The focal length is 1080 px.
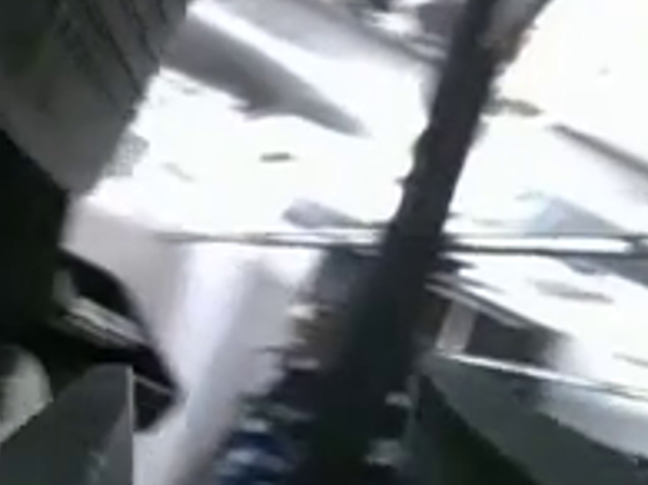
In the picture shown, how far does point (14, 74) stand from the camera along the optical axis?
135 millimetres

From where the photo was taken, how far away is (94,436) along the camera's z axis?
0.09m

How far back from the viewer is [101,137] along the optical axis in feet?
0.53

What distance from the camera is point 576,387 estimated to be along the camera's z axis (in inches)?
213.62

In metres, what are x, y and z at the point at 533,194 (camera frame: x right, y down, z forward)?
(0.902, -0.216, 4.949)

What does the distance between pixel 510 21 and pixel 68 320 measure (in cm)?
44.8

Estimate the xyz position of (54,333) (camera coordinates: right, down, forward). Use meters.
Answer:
(-0.075, 0.025, 0.291)

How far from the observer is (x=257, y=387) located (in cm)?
572.0

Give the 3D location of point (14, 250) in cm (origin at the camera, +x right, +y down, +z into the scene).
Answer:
(-7.3, 0.2, 24.4)

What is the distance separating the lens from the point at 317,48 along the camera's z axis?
4721 millimetres

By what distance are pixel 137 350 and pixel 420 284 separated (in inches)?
14.20

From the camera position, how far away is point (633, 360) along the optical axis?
17.606ft

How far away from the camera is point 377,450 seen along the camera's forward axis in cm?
65.2

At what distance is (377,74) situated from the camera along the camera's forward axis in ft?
15.79
